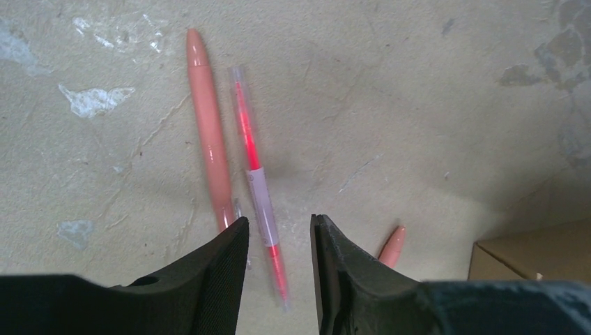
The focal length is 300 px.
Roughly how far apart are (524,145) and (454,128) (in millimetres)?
64

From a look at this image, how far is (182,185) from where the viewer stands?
0.535 ft

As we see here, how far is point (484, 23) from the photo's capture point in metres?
0.18

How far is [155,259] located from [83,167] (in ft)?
0.21

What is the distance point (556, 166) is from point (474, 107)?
9.6cm

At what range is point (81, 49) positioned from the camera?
0.13 meters

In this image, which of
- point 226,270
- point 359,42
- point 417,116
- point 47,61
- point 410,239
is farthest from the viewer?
point 410,239

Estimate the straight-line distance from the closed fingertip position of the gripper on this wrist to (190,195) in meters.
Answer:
0.06

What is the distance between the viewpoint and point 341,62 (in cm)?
16.4

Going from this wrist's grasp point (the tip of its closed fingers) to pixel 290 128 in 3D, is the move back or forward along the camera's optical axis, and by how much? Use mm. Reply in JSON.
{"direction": "forward", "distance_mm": 20}

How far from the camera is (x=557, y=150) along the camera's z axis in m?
0.22

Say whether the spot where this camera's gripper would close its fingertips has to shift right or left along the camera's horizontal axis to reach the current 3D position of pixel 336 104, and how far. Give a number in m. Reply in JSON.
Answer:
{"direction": "right", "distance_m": 0.028}

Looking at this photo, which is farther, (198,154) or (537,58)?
(537,58)

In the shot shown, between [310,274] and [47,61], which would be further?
[310,274]

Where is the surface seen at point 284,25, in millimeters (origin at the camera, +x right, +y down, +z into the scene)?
(-8, -72, 152)

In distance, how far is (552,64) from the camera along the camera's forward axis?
19.8cm

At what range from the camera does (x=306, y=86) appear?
16.4 cm

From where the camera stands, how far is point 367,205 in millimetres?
196

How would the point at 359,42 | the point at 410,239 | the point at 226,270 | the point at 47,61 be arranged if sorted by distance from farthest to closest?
the point at 410,239 > the point at 359,42 > the point at 47,61 > the point at 226,270

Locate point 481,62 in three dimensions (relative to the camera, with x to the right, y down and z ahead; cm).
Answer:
(11.3, -6.6, 18.5)

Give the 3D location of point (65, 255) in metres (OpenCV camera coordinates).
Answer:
(-0.125, 0.046, 0.159)

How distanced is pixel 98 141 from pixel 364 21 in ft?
0.49

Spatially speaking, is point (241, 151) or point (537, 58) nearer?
point (241, 151)

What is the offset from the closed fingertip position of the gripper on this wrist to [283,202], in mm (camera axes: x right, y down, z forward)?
(-2, -5, 32)

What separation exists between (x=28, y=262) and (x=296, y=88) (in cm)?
16.8

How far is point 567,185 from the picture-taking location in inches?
9.27

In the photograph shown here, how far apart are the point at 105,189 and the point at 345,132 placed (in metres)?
0.13
